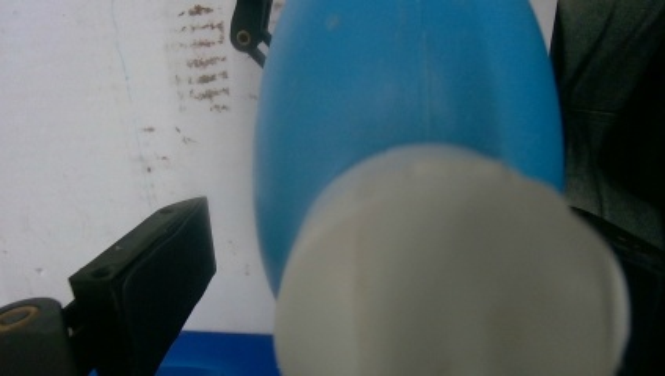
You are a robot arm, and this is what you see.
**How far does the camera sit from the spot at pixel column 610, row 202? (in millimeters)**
359

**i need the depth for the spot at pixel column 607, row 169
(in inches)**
14.0

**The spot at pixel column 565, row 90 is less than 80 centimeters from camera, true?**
Yes

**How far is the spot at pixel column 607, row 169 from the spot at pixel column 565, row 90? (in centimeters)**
9.8

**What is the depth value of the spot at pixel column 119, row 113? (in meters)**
0.257

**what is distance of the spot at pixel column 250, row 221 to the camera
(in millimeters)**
276

